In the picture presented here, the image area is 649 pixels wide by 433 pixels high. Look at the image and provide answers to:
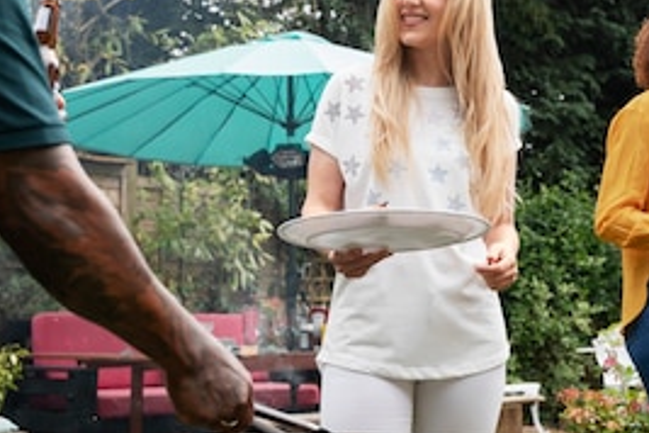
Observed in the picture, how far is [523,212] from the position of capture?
9.59 metres

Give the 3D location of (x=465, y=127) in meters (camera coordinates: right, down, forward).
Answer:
(0.32, -0.20, 2.67)

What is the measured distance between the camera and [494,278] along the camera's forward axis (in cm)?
250

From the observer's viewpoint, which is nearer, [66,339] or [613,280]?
[66,339]

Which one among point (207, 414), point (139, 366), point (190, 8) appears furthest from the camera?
point (190, 8)

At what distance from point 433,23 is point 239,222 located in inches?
255

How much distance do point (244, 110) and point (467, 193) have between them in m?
5.68

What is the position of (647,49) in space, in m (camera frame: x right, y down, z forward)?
(0.93, -0.48, 3.40)

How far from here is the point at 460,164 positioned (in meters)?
2.65

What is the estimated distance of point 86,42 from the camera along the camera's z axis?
9.77 meters

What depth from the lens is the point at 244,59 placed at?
22.7ft

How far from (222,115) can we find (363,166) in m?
5.53

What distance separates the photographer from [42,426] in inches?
261

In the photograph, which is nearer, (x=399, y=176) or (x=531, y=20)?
(x=399, y=176)

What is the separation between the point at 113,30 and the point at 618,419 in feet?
20.1

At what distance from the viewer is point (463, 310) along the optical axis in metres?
2.56

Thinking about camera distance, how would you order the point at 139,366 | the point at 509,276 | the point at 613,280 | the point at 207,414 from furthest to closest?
the point at 613,280, the point at 139,366, the point at 509,276, the point at 207,414

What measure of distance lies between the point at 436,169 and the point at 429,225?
0.46 metres

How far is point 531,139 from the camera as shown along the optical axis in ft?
40.7

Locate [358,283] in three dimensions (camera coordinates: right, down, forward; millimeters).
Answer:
(74, 143, 2590)

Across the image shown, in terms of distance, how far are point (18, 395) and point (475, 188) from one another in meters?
5.02

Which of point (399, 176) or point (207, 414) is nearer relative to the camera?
point (207, 414)

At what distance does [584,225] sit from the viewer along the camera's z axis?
30.9ft
